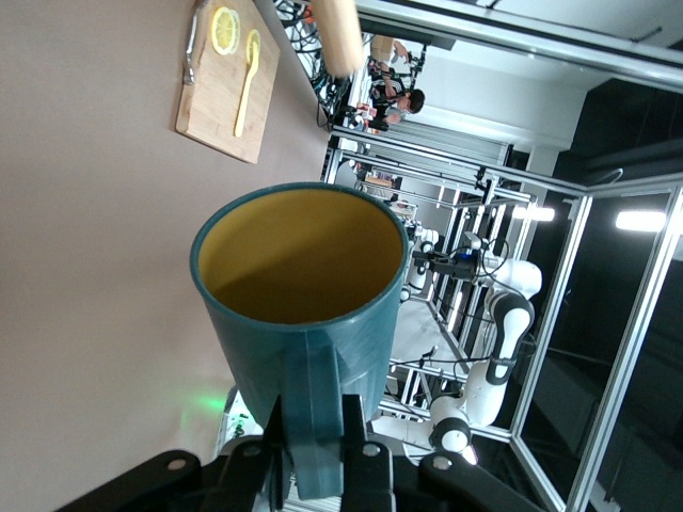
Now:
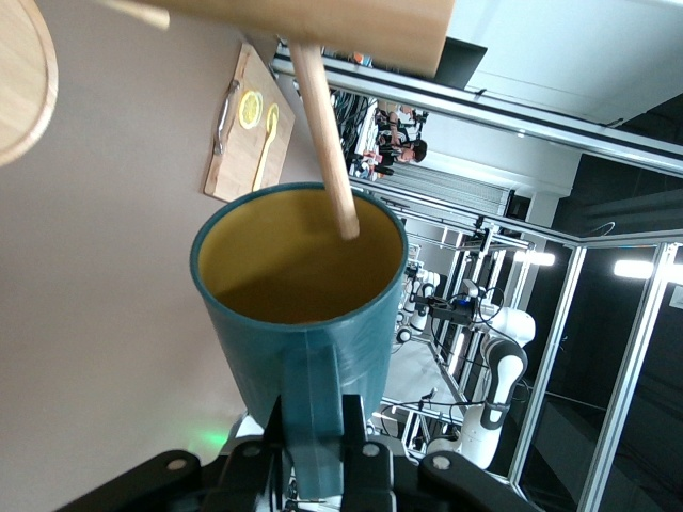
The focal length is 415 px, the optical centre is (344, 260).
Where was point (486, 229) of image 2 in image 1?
[487, 181]
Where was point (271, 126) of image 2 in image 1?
[252, 57]
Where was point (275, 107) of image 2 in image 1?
[256, 34]
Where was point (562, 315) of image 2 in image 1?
[566, 268]
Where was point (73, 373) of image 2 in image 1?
[25, 337]
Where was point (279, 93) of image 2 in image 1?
[259, 17]
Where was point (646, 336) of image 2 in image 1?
[656, 289]
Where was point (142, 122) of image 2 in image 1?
[82, 27]
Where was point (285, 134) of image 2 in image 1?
[269, 71]
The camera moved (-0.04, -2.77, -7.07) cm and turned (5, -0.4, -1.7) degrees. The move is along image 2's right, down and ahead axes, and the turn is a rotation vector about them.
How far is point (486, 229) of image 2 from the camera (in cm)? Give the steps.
In image 1: (487, 181)
Lens distortion: small
Corrected for the turn = (487, 181) rotated by (-5, 0.4, 1.7) degrees = (490, 222)
Shift in y = 222 - 229 = -7 px, too small to triangulate
Depth ≈ 183.1 cm
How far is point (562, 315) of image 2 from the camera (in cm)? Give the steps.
In image 1: (566, 268)
Lens distortion: small
Corrected for the turn = (566, 268) rotated by (-5, 0.4, 1.7) degrees = (570, 311)
Shift in x = 570 - 562 = 8 px, too small to triangulate
Depth ≈ 180.2 cm
